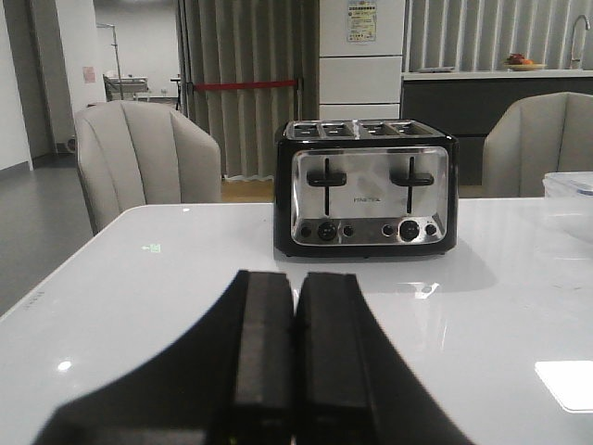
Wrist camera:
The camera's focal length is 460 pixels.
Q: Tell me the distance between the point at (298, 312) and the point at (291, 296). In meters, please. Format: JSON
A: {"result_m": 0.005}
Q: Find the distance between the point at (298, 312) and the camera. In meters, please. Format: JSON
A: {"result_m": 0.099}
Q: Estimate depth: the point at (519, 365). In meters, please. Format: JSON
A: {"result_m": 0.422}
